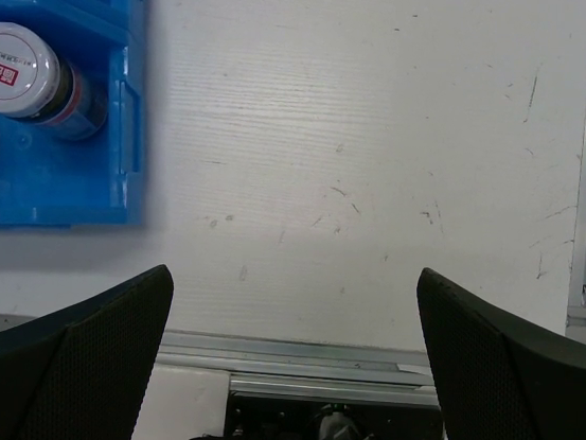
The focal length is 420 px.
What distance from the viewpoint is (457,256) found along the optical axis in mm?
380

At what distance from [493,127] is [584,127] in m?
0.090

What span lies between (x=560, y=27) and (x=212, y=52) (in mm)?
329

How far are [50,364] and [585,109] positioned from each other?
465 mm

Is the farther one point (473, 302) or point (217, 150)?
point (217, 150)

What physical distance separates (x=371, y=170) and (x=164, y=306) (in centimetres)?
27.5

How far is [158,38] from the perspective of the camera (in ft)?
1.260

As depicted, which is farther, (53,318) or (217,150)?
(217,150)

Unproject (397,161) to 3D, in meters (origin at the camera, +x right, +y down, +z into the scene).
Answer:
(0.097, -0.054, 0.382)

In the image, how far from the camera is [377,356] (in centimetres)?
37.9

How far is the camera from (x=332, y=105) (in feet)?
1.258

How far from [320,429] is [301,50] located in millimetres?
332

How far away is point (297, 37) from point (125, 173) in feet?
0.642

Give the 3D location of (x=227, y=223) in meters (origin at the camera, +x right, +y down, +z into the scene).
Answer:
(-0.059, 0.003, 0.380)

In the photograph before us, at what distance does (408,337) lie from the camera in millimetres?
379

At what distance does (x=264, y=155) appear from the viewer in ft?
1.253

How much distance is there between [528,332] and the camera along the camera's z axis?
0.280 ft

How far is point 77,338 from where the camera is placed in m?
0.093

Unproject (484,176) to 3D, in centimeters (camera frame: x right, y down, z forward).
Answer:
(18.0, -4.1, 38.2)

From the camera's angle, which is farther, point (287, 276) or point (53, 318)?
point (287, 276)

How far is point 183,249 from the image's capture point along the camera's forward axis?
0.380 m
